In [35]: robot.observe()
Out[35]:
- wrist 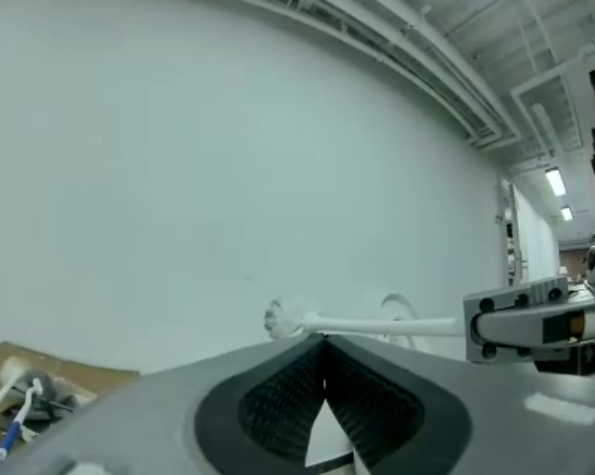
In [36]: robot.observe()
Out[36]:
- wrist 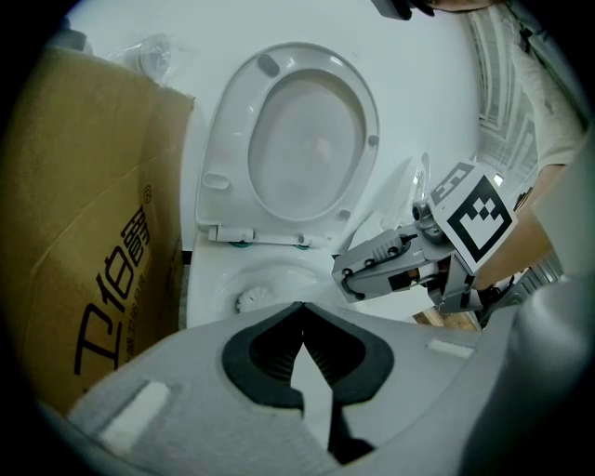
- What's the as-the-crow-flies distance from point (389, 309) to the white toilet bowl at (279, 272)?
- approximately 725 millimetres
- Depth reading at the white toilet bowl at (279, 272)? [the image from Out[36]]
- approximately 370 millimetres
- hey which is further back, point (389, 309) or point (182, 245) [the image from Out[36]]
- point (389, 309)
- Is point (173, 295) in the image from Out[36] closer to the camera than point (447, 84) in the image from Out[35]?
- yes
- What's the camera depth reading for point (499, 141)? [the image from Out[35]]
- approximately 1676 millimetres
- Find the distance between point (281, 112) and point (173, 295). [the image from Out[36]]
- approximately 590 millimetres
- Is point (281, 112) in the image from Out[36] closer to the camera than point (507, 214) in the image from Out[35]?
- yes
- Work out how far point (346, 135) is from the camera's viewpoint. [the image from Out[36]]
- approximately 256 millimetres
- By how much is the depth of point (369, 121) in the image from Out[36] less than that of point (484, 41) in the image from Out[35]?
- 811 millimetres
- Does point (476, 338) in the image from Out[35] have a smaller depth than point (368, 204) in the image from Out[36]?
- yes
